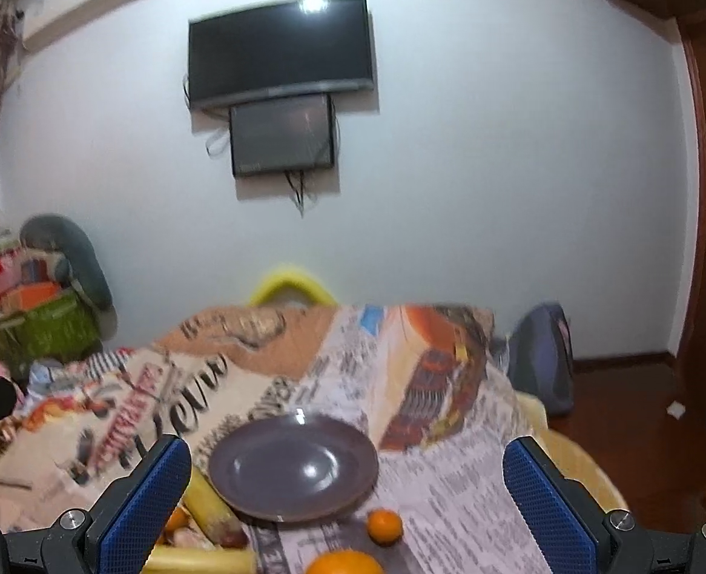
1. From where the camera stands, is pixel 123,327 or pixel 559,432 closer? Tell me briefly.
Pixel 559,432 is nearer the lens.
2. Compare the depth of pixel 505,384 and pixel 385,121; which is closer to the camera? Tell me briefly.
Closer: pixel 505,384
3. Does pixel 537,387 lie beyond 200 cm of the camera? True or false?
false
